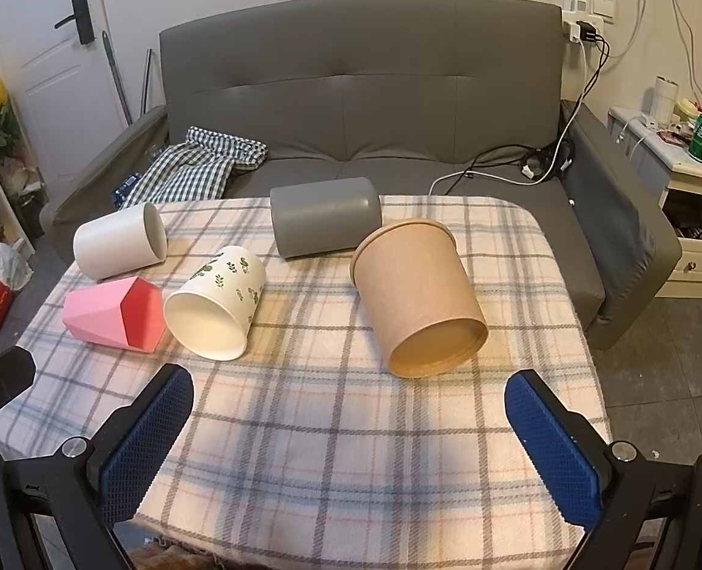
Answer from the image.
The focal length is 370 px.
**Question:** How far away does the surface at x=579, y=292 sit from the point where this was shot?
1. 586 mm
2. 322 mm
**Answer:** 1. 586 mm

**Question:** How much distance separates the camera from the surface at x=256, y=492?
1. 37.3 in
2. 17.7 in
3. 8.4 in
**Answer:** 3. 8.4 in

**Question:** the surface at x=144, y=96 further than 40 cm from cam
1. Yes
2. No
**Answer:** 1. Yes

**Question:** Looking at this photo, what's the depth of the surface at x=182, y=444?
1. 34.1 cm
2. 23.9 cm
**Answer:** 2. 23.9 cm

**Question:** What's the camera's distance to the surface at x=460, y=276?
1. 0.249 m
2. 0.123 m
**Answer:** 1. 0.249 m

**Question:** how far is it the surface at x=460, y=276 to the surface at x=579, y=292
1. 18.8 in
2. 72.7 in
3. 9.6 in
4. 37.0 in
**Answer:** 1. 18.8 in

